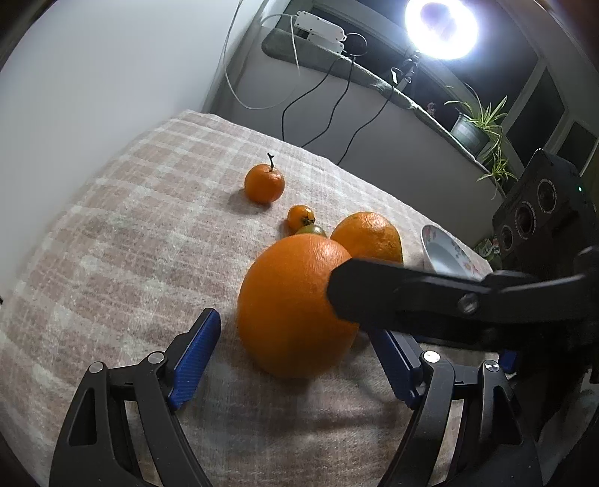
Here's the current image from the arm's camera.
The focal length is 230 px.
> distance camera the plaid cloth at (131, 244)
12.3 centimetres
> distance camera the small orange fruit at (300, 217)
19.3 centimetres
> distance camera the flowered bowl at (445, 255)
30.2 centimetres
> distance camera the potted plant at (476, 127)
52.1 centimetres
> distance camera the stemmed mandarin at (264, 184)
19.3 centimetres
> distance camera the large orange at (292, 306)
8.8 centimetres
